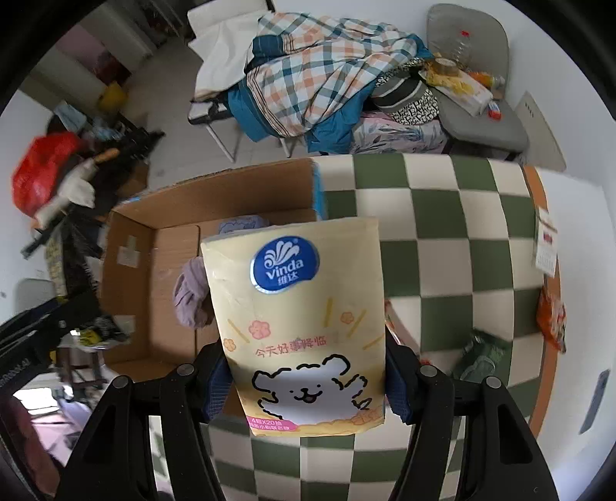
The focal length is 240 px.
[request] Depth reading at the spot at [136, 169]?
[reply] 1.26 metres
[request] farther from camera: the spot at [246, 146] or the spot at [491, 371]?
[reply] the spot at [246, 146]
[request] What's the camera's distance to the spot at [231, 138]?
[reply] 1.24 metres
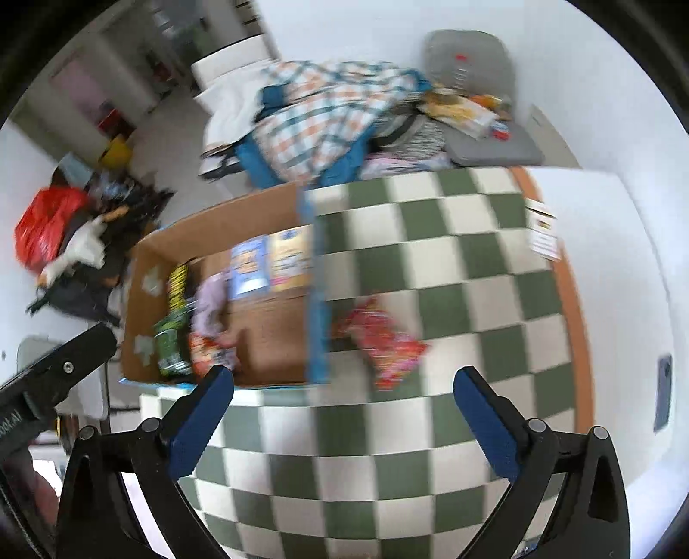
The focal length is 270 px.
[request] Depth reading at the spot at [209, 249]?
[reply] 0.42 metres
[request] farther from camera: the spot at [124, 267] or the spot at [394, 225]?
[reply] the spot at [124, 267]
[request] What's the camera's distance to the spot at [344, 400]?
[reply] 0.33 metres
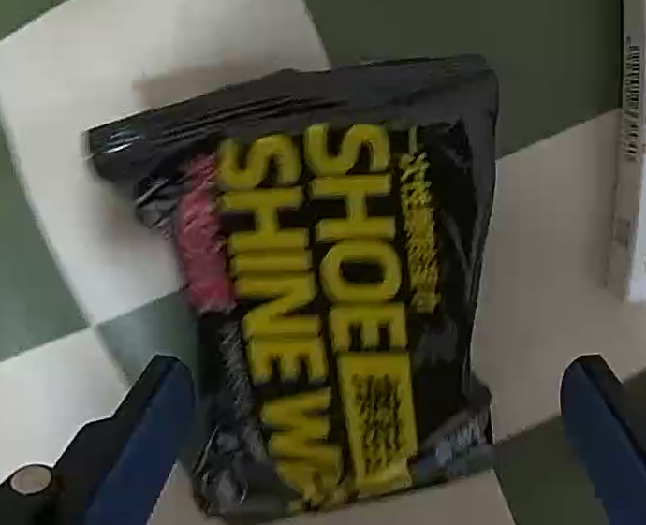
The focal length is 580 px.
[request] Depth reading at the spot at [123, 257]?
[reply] 0.12 metres
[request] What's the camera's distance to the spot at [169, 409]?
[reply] 0.10 metres
